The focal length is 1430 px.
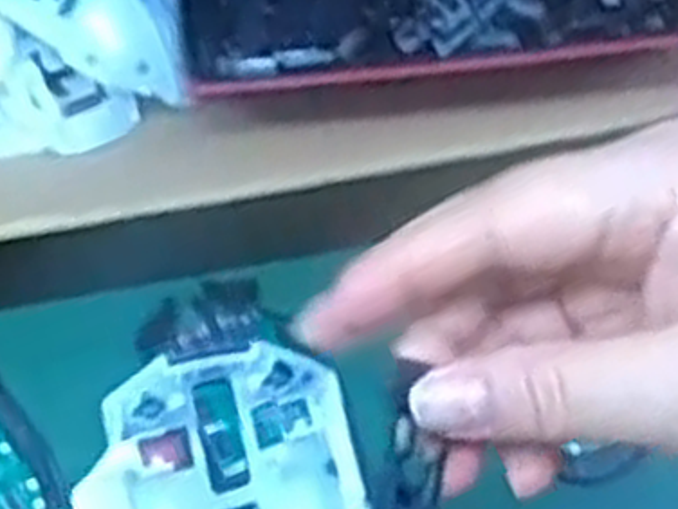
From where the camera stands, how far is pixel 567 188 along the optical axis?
0.281m

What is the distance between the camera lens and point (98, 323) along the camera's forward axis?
59.4 cm

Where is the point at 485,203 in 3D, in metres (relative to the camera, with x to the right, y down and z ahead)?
(0.029, -0.010, 0.285)

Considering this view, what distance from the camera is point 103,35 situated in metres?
0.517

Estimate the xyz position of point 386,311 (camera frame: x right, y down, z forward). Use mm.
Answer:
(10, 11, 288)

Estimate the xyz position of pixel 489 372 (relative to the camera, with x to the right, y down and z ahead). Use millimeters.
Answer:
(30, 24, 288)

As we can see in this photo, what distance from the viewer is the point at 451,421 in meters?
0.289

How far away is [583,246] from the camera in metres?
0.282

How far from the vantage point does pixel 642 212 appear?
277 mm

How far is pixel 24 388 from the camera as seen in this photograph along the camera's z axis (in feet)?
1.900

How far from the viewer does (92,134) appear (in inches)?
21.09

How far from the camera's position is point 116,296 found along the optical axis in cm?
60.0
